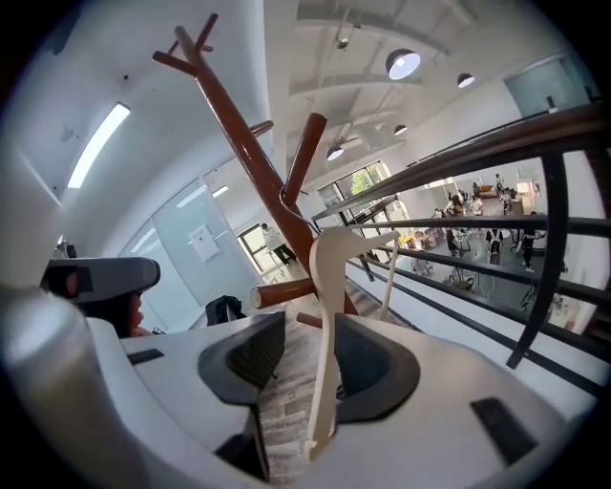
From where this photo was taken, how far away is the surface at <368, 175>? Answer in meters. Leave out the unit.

5.155

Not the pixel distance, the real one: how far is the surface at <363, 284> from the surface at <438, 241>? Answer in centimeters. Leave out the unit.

494.2

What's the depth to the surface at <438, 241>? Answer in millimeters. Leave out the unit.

4199

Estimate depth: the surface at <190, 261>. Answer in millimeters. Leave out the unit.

1766

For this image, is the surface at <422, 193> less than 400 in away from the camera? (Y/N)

Y

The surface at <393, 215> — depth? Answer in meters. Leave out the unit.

5.394

